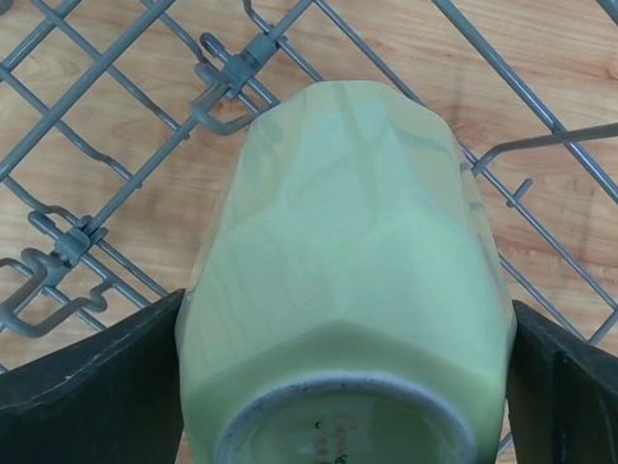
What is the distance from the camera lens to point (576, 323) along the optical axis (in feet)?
1.02

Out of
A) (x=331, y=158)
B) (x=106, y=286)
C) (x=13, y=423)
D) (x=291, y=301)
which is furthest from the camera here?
(x=106, y=286)

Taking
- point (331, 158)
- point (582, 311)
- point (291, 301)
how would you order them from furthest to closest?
point (582, 311)
point (331, 158)
point (291, 301)

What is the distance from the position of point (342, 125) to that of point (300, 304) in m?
0.05

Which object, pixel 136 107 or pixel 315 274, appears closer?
pixel 315 274

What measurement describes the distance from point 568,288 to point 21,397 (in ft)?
0.98

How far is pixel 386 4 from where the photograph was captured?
0.29 metres

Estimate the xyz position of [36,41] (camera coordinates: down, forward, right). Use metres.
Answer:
(-0.082, 0.250, -0.116)

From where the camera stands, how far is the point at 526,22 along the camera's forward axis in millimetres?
296

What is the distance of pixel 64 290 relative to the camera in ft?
0.91

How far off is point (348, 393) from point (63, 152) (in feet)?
0.74

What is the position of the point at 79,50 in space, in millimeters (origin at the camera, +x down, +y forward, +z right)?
(-86, 272, -107)

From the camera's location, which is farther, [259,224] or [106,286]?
[106,286]

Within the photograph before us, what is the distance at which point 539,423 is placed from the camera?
0.10m

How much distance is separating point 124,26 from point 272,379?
0.755 feet

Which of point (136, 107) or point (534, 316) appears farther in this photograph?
point (136, 107)

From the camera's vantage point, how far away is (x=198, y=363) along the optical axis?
0.340 ft

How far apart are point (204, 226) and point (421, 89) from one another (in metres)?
0.14

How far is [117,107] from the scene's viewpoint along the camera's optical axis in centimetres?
27.5

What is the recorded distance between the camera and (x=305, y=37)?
0.28m

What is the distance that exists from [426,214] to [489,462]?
0.05m

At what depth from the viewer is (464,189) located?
0.13 meters

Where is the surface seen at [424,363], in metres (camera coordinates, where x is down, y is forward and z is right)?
(0.024, 0.096, 0.021)
